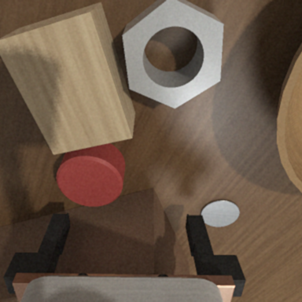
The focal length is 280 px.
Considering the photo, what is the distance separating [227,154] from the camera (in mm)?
166

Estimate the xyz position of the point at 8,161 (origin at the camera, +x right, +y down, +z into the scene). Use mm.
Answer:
(-89, 7, 170)

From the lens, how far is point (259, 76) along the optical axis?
14.0 centimetres

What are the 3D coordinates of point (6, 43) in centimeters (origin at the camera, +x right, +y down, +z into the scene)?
(-5.6, -4.2, 10.5)

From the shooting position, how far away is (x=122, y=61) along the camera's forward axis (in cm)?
13.5

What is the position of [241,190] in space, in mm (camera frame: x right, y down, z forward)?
(58, 25, 182)

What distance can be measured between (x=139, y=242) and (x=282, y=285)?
0.163 meters

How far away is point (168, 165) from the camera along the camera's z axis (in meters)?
0.171

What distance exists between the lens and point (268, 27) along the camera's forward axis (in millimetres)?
127

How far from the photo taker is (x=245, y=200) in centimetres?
18.7

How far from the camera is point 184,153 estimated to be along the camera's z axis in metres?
0.166

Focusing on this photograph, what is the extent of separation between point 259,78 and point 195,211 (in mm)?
96

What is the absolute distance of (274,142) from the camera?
0.161 m

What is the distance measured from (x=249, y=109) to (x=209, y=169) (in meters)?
0.043

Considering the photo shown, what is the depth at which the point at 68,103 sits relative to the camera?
0.120 meters
